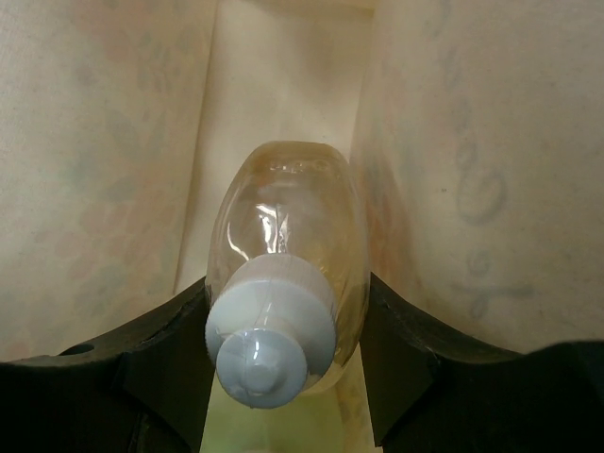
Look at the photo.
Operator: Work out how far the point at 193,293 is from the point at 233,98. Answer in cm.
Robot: 18 centimeters
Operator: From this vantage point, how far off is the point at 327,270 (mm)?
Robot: 115 millimeters
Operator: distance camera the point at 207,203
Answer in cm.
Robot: 27 centimeters
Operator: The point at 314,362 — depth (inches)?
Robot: 4 inches
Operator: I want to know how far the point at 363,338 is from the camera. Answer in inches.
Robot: 5 inches
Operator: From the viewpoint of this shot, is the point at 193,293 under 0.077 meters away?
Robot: No
